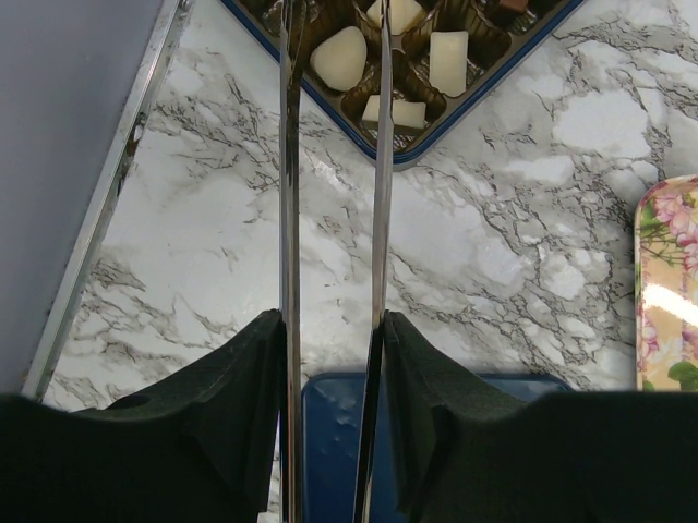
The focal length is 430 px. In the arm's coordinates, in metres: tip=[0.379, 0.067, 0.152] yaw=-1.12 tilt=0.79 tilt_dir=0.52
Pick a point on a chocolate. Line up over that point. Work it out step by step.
Chocolate: pixel (340, 57)
Going straight down, the gripper lands at: (356, 277)
Offset right in the image: about -0.006 m
Offset up in the image: about 0.125 m
Image right, in the arm's axes = (cos(yaw), sin(yaw)) = (cos(-1.12), sin(-1.12)) = (0.436, -0.900)
Image up, in the arm's axes = (-sin(yaw), cos(yaw)) = (0.900, 0.436)
Move = offset right * image right + offset up * image up = -0.006 * (0.436, -0.900) + 0.125 * (0.900, 0.436) = (0.110, 0.060) m
New position = tip + move = (0.379, 0.067) + (0.110, 0.060) = (0.489, 0.127) m
Distance to move = sqrt(0.110^2 + 0.060^2) = 0.125 m
Lined up already (within 0.02 m)? 0.125 >= 0.02, so no
